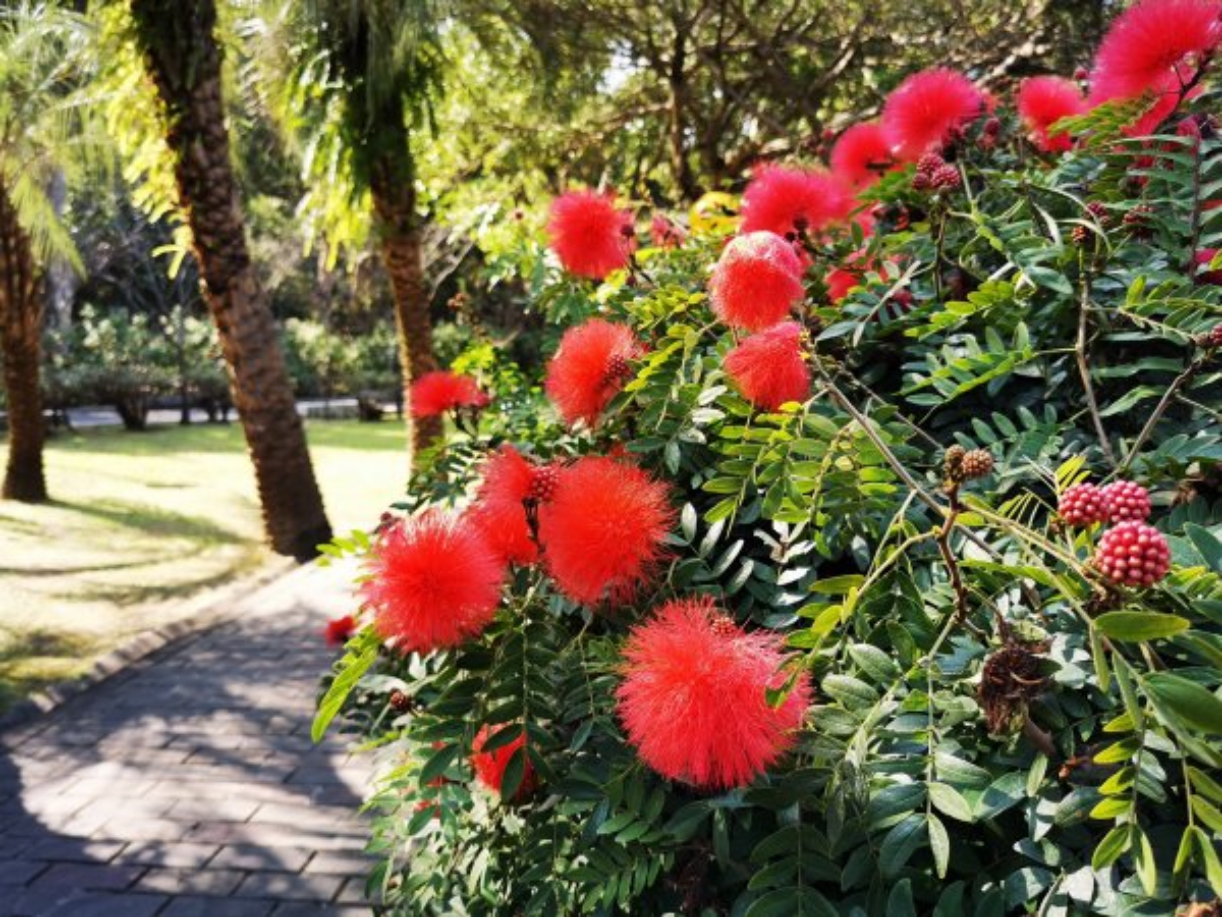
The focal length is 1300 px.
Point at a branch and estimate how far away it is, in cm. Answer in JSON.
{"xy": [1086, 369], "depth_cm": 61.9}
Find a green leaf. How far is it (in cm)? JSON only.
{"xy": [345, 679], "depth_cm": 62.4}
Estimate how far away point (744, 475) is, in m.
0.619
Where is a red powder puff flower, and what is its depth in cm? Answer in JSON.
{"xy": [705, 697], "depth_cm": 53.8}
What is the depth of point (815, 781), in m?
0.537
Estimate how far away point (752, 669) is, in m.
0.543
